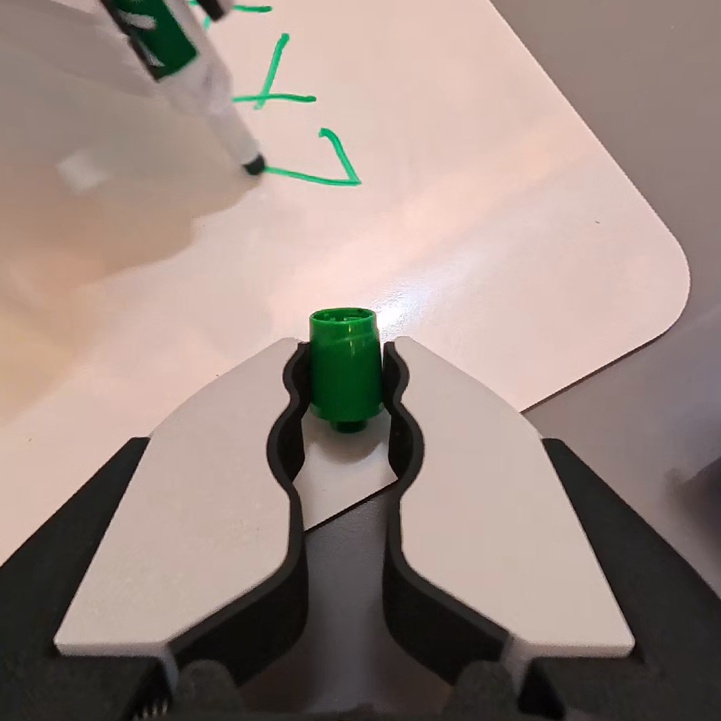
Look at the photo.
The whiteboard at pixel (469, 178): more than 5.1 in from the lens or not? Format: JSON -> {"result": true}
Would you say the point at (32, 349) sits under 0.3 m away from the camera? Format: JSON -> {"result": true}
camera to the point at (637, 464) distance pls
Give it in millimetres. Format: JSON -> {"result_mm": 142}
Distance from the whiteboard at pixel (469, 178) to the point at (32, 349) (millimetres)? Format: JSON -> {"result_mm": 135}
